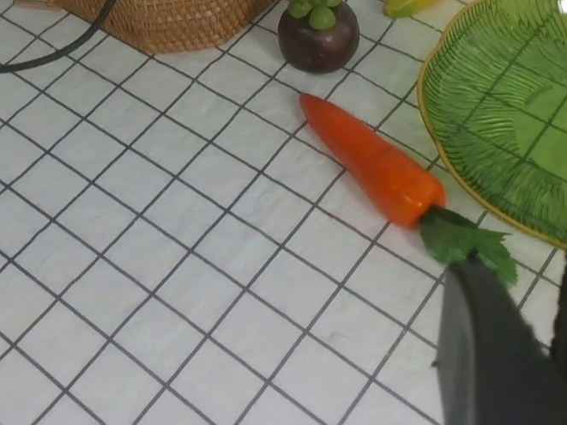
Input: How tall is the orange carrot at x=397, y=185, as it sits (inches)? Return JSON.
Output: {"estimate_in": 1.5}
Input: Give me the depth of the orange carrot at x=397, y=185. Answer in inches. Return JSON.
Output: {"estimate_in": 20.1}
